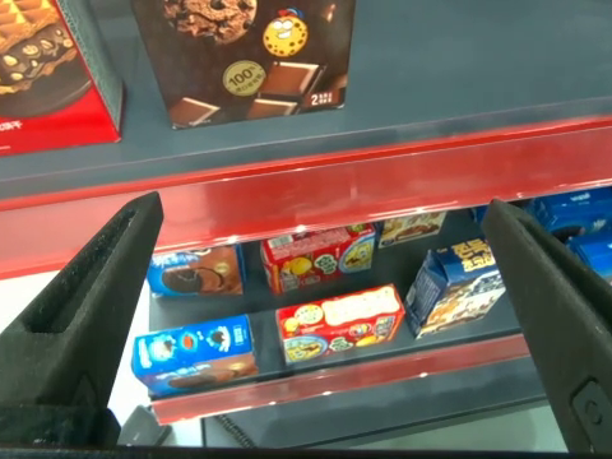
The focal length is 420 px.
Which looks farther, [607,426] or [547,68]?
[547,68]

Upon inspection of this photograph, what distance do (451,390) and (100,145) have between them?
2.858ft

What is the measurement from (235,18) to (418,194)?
0.381ft

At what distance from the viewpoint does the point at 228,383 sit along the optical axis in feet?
1.641

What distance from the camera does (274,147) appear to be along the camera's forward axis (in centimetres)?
18.7

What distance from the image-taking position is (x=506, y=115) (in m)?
0.200

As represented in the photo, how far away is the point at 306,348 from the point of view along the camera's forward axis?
49.3 cm

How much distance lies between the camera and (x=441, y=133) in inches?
7.78

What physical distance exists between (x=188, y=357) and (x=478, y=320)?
37.6 centimetres

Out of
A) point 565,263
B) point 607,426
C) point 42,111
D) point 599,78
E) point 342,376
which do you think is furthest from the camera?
point 342,376

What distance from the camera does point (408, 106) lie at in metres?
0.202

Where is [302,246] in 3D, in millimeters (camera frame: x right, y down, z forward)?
(-4, 22, 518)

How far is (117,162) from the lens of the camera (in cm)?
17.9

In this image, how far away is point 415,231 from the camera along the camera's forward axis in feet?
2.026

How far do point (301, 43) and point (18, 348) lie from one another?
0.146m

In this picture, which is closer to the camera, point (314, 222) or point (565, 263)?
point (565, 263)

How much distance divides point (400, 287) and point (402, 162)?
420 millimetres

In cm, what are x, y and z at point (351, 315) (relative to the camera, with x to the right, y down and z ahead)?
(5.1, 9.9, 47.8)

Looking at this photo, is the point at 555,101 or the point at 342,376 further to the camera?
the point at 342,376

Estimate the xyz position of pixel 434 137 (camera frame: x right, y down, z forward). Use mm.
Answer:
(60, -43, 198)

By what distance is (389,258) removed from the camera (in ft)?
2.016

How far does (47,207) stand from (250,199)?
0.088 meters

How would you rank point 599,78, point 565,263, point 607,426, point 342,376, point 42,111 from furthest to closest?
point 342,376
point 599,78
point 42,111
point 565,263
point 607,426
